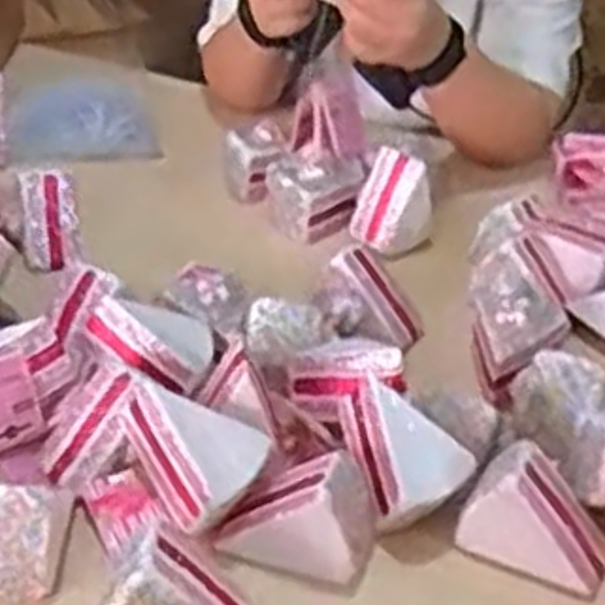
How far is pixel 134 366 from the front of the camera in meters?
0.807

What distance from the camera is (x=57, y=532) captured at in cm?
67.1

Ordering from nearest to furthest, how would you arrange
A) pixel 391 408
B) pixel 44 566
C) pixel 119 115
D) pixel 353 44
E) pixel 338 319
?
pixel 44 566, pixel 391 408, pixel 338 319, pixel 353 44, pixel 119 115

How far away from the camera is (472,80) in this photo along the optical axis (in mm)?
1316

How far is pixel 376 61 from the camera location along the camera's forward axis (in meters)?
1.094

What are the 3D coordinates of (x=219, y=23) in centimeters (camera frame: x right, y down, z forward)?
(-9.5, -31.9, 133.6)

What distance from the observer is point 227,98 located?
1355mm

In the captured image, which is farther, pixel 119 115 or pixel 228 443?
pixel 119 115

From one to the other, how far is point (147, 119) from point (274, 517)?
70.9 cm

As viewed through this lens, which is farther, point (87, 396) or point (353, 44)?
point (353, 44)

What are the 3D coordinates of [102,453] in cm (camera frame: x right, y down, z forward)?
(-13.0, 9.8, 74.4)

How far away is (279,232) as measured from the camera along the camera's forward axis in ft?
3.692

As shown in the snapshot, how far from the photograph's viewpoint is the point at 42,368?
0.783 meters

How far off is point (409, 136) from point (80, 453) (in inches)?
26.35

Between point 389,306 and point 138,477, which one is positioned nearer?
point 138,477

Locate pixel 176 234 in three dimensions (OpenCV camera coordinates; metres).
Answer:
(-0.125, -0.067, 1.146)

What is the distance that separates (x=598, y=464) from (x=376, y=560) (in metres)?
0.151

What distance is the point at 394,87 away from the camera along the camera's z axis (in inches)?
46.21

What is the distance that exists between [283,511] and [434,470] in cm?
10.4

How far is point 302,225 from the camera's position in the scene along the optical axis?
1104 mm

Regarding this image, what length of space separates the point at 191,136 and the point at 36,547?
2.423 ft

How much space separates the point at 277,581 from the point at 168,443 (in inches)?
4.24

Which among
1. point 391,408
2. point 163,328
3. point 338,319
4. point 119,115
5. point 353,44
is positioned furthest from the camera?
point 119,115
